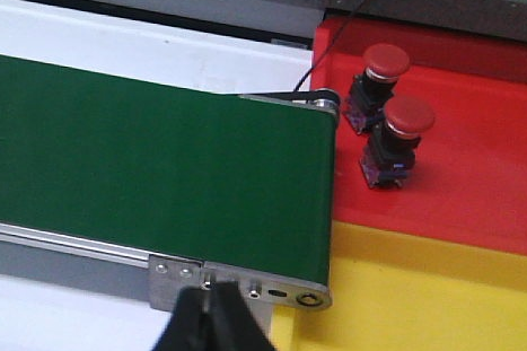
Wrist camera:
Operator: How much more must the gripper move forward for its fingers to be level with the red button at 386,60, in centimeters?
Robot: 36.6 cm
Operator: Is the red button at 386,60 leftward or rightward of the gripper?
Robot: right
